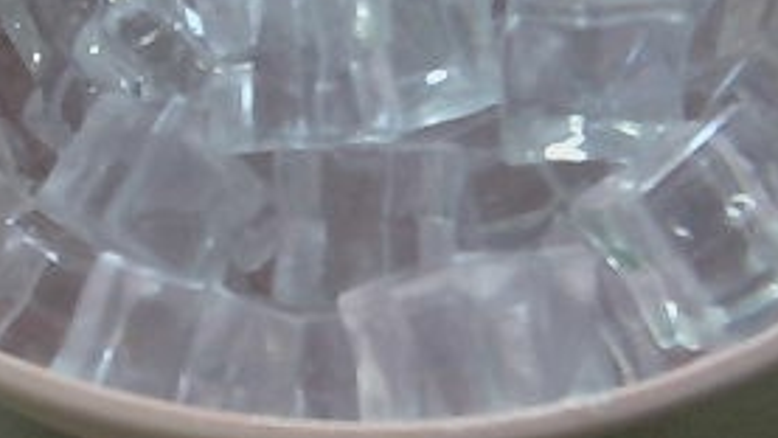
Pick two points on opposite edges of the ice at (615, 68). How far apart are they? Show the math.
True size ≈ 2.6 cm
Edges: (504, 68), (686, 68)
Apparent size = 686 − 504 = 182 px
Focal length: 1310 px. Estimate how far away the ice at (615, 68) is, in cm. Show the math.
Depth = focal length × true size / apparent size = 1310 × 2.6 / 182 = 18.7 cm
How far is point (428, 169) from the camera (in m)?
0.188
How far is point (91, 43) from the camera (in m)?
0.205
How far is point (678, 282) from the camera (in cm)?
16.6
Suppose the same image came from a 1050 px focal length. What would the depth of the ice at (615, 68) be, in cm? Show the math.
Depth = focal length × true size / apparent size = 1050 × 2.6 / 182 = 15.0 cm
